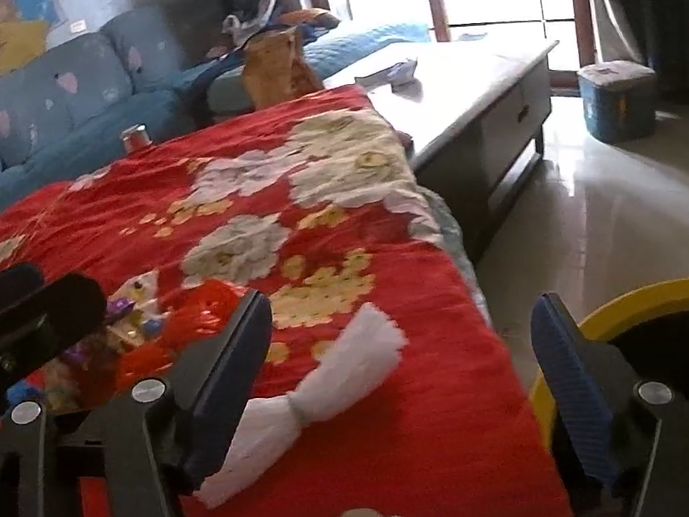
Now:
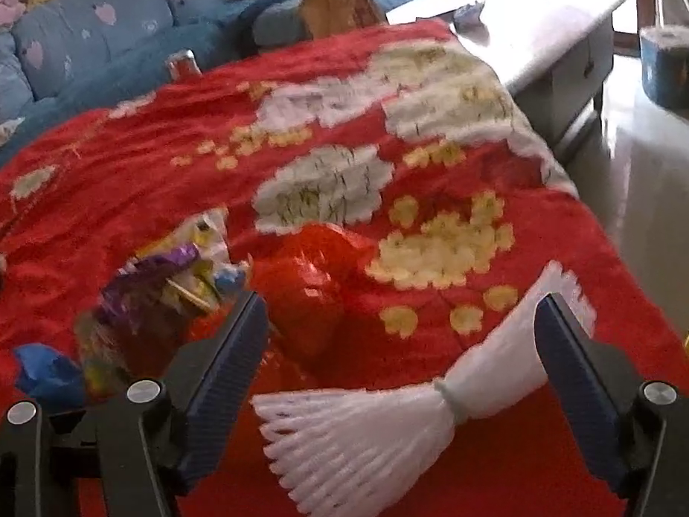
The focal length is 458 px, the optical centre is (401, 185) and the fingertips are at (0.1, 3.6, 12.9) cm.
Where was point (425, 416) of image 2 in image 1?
[273, 418]
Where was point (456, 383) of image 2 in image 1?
[298, 394]
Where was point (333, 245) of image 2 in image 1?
[224, 295]
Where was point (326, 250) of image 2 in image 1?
[218, 299]
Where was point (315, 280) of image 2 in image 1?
[206, 322]
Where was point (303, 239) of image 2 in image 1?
[203, 291]
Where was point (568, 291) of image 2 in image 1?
[378, 324]
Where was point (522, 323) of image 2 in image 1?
[340, 349]
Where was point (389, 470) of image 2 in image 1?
[244, 454]
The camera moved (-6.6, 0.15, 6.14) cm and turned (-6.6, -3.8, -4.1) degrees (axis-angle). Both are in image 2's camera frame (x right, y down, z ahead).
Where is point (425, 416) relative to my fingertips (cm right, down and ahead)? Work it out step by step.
Match in image 1: (273, 418)
Lens distortion: too large to triangulate
Depth by eye ~ 15.3 cm
Right of the camera ~ 0.9 cm
Down from the camera ~ 8.5 cm
From the fingertips = (right, down, depth) - fingertips = (0.9, 8.5, 15.3) - (0.1, 3.6, 12.9) = (0.8, 4.9, 2.4) cm
Between the fingers? no
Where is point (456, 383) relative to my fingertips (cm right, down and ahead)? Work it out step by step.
Match in image 1: (298, 394)
Lens distortion: too large to triangulate
Depth by eye ~ 16.3 cm
Right of the camera ~ 2.1 cm
Down from the camera ~ 7.6 cm
From the fingertips = (right, down, depth) - fingertips = (2.1, 7.6, 16.3) - (0.1, 3.6, 12.9) = (2.0, 4.0, 3.4) cm
Between the fingers? no
